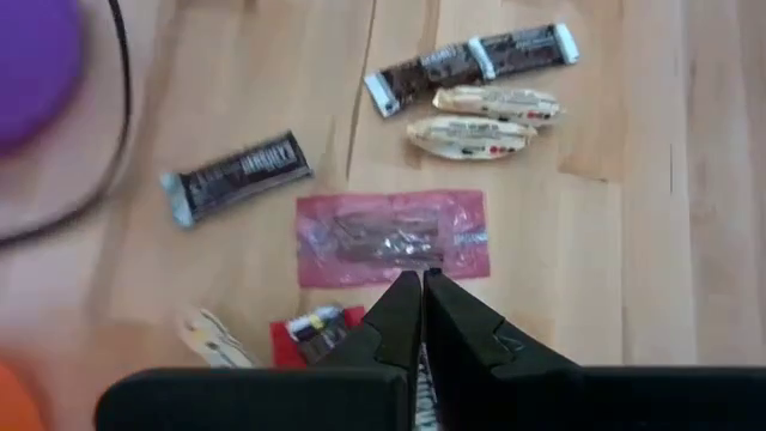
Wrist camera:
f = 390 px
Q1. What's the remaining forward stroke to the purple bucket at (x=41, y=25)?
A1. 12.4cm

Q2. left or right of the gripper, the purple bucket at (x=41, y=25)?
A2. Left

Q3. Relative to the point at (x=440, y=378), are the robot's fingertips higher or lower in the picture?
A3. Higher

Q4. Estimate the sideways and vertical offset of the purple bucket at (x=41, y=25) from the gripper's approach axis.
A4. Left: 18.9cm and up: 8.2cm

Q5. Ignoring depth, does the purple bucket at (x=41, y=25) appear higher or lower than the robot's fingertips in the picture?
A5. Higher

